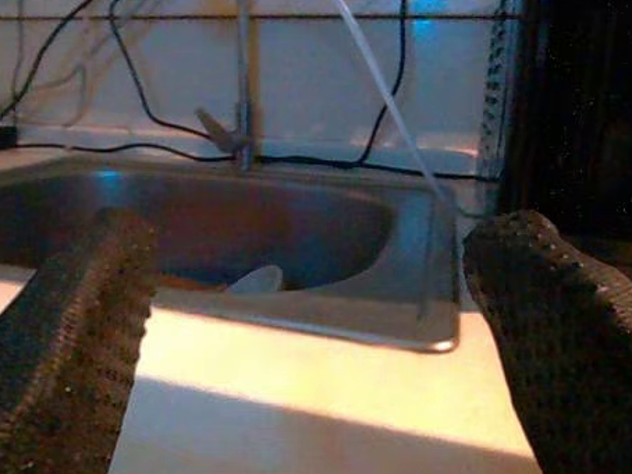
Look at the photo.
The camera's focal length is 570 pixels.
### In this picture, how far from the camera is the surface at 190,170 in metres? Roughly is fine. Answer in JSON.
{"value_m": 0.68}

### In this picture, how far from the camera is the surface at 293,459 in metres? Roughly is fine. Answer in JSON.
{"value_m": 0.22}

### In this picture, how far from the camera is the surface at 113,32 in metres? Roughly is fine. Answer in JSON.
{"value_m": 0.74}

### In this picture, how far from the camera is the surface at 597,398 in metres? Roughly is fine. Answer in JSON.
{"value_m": 0.07}

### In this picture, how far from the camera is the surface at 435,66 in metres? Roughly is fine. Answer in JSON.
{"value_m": 0.63}

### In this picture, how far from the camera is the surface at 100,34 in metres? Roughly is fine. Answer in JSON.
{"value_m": 0.74}

